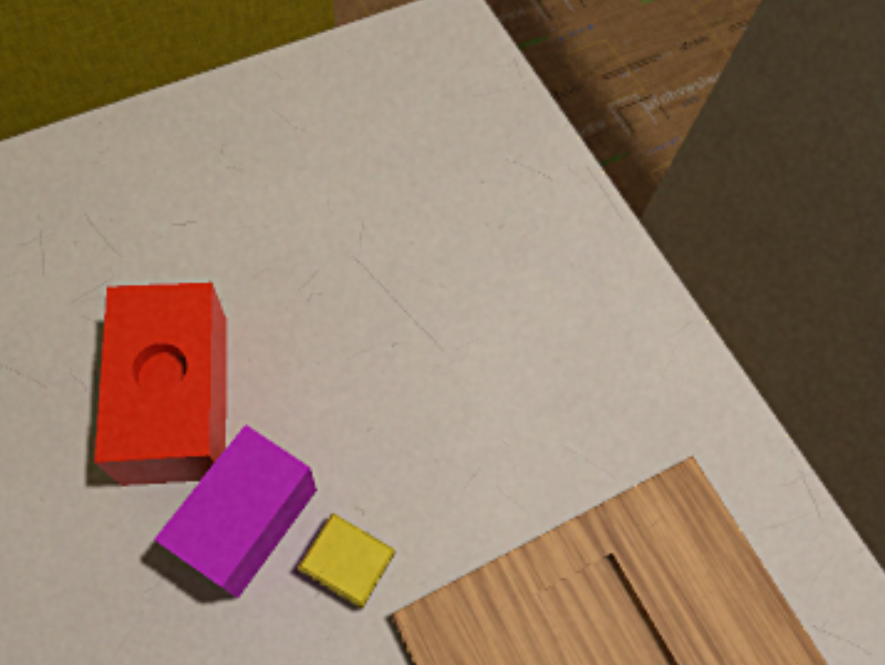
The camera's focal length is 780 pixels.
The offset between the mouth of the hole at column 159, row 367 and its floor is 0.01 meters.
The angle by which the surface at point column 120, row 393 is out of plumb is 89°.
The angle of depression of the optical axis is 64°.
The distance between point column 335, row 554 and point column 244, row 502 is 0.05 meters.
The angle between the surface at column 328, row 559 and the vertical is 90°.
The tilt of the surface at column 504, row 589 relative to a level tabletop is 0°.
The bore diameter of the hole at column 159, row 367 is 0.02 meters.
